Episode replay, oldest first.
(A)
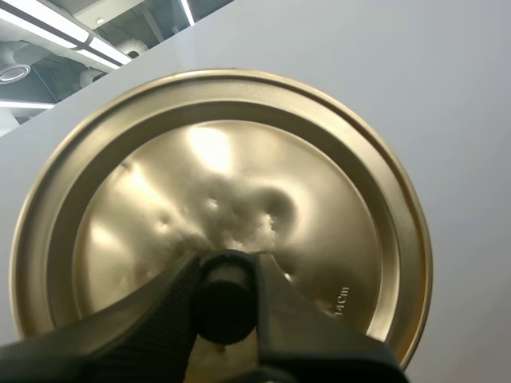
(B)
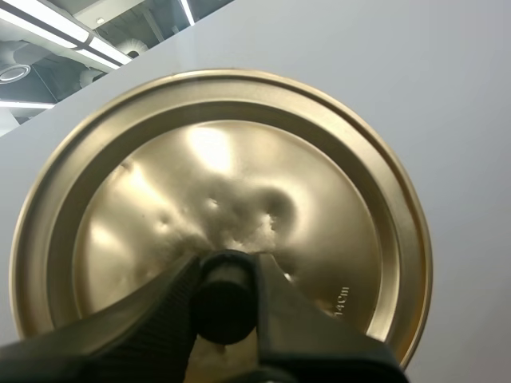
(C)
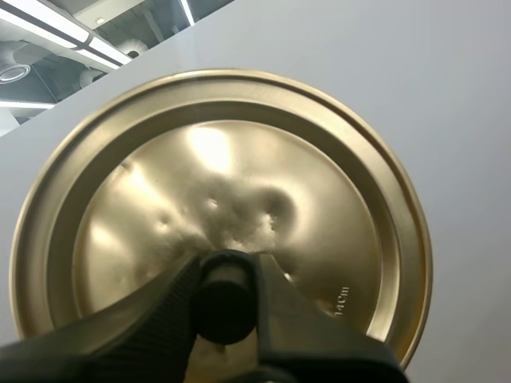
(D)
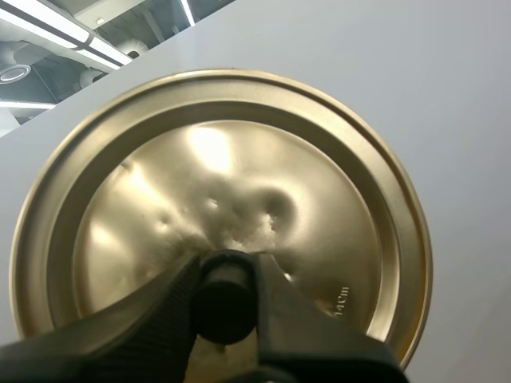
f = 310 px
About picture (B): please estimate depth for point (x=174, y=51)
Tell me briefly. 0.399 m from the camera.
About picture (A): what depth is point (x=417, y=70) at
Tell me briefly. Estimated at 0.390 m.
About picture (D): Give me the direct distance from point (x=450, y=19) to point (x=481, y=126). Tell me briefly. Straight line: 0.142 m.
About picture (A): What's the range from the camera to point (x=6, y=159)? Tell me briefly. Approximately 0.391 m.
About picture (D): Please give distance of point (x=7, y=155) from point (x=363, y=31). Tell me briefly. About 0.483 m apart.
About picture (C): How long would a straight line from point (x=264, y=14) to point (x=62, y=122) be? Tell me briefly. Somewhere around 0.295 m.
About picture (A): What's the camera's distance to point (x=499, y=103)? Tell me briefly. That's 0.387 m.
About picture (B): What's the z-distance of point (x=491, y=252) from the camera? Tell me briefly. It's roughly 0.418 m from the lens.
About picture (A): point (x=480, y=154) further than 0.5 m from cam no
